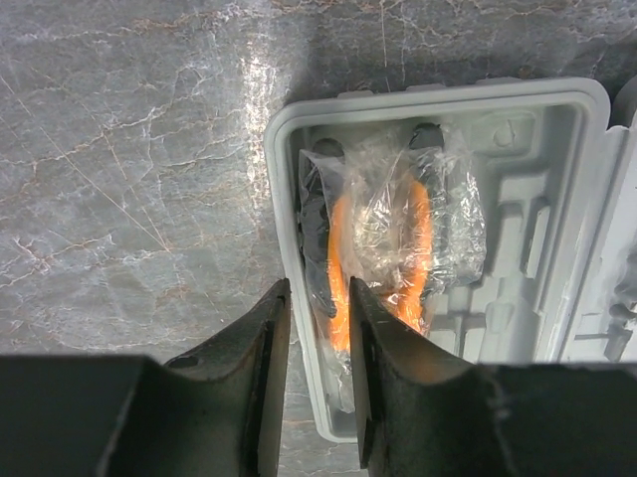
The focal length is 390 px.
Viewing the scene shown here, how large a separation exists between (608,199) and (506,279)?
0.05 m

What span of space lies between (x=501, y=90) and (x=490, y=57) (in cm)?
2.5

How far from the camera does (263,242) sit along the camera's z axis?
19.1cm

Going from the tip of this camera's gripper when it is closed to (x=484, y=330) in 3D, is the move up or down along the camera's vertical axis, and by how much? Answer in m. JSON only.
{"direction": "down", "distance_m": 0.026}

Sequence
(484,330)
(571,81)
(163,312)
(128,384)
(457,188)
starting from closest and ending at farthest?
1. (128,384)
2. (571,81)
3. (457,188)
4. (484,330)
5. (163,312)

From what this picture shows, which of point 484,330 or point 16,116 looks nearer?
point 16,116

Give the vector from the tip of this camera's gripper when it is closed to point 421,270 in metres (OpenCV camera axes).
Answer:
(0.043, -0.006, 0.017)

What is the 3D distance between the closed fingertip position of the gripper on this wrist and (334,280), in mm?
16

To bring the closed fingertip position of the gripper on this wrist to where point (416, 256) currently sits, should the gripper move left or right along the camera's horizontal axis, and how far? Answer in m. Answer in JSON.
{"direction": "right", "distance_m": 0.040}

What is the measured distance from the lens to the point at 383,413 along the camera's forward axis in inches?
2.59

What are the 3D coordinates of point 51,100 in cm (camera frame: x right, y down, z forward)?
(-11.2, -5.7, 15.8)

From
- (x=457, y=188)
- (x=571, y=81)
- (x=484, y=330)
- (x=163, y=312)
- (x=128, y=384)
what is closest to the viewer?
(x=128, y=384)

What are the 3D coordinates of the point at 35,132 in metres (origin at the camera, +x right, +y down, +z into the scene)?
(-0.124, -0.046, 0.165)

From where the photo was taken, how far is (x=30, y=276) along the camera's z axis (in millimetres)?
206

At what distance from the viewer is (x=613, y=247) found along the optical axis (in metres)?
0.18

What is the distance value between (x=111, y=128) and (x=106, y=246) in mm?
63

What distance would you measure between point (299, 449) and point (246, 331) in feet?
0.75

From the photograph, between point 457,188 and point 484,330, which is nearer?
point 457,188

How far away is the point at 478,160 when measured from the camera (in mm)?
165

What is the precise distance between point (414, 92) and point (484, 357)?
0.15 metres

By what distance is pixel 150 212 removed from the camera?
0.18 m

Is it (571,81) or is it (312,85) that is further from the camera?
(312,85)

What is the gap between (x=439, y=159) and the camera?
146 millimetres

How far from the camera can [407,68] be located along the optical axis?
0.15 m

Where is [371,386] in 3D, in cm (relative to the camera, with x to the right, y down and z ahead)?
(1.0, 3.0, 7.9)

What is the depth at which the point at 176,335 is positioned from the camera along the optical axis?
226mm

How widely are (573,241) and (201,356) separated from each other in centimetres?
15.3
